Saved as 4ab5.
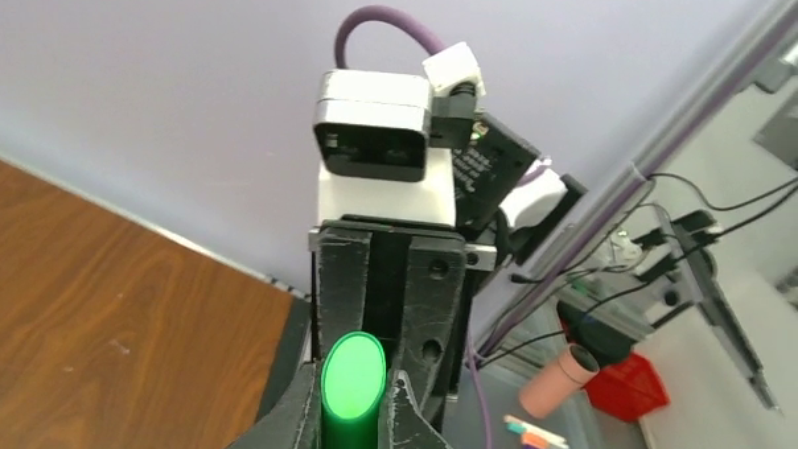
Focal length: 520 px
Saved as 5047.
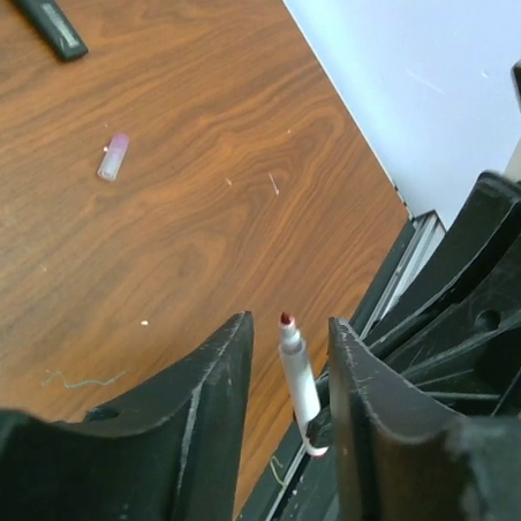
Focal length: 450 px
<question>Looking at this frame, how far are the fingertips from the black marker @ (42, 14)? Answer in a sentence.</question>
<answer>Measured from the fingertips, the black marker @ (42, 14) is 333 mm away.</answer>
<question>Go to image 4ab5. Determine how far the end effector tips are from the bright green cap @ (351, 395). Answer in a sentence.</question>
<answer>Measured at the fingertips, my distance to the bright green cap @ (351, 395) is 30 mm.</answer>
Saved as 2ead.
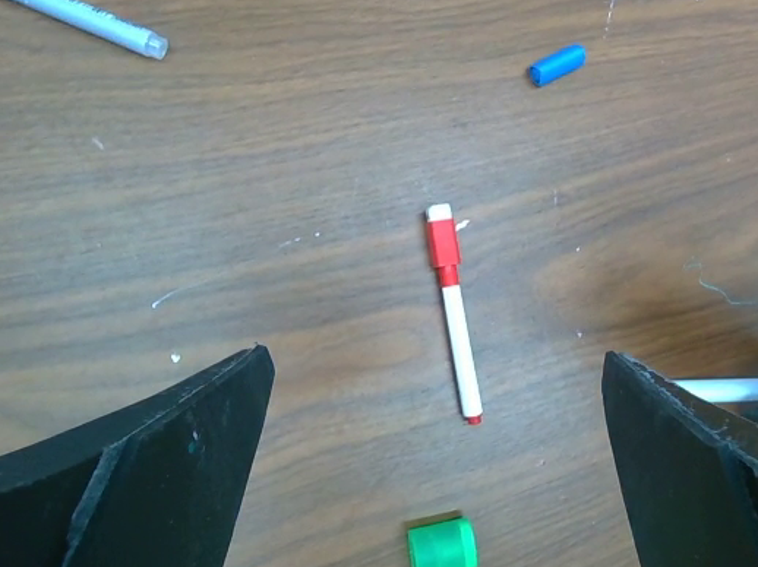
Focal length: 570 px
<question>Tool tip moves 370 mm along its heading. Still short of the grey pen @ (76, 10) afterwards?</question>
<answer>no</answer>
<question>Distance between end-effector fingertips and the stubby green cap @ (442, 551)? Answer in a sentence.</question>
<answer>The stubby green cap @ (442, 551) is located 166 mm from the end effector's fingertips.</answer>
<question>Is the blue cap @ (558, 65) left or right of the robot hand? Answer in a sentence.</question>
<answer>To line up with the blue cap @ (558, 65), the gripper must shift right.</answer>
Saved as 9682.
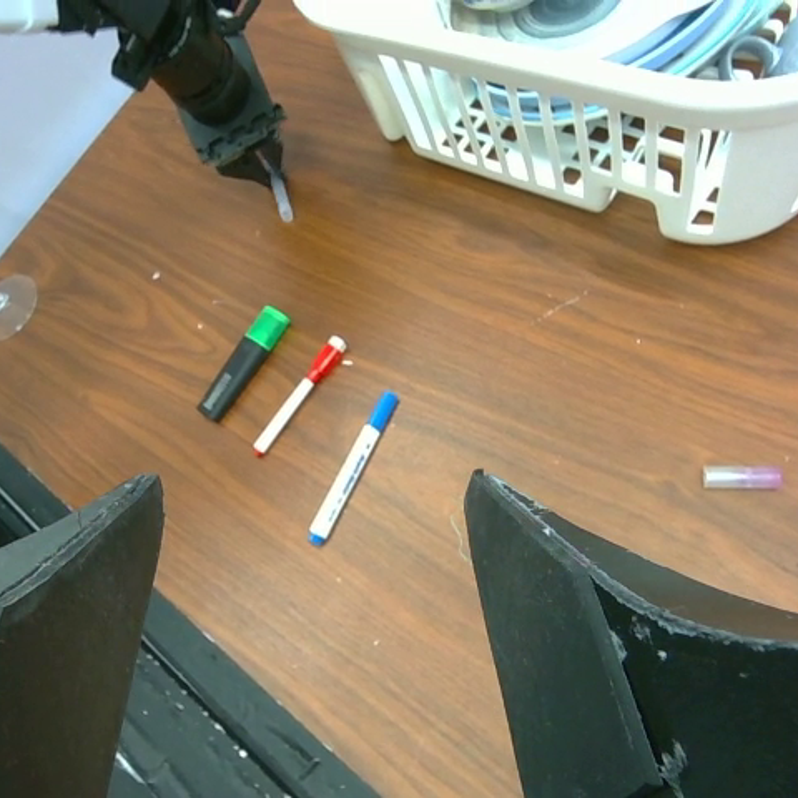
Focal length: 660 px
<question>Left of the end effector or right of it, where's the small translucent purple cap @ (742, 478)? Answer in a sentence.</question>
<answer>Horizontally, the small translucent purple cap @ (742, 478) is offset from the gripper to the right.</answer>
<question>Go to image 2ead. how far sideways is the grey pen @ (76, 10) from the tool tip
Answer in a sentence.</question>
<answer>Taken left-right from the claw, the grey pen @ (76, 10) is located 163 mm left.</answer>
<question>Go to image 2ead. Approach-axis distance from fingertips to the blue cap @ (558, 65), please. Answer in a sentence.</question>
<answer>Counting only the direction the gripper points, the blue cap @ (558, 65) is ahead of the jaw tips by 207 mm.</answer>
